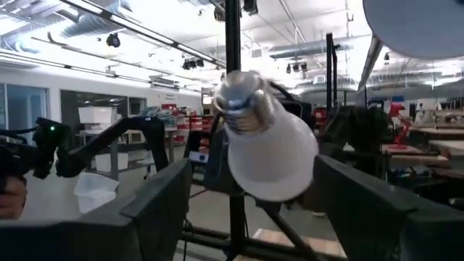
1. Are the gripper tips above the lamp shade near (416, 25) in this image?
No.
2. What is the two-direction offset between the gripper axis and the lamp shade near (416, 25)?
Move the gripper 13.8 centimeters right and 6.9 centimeters up.
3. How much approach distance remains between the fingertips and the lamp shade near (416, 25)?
About 10.9 centimeters.
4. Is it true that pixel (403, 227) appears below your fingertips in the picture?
Yes.
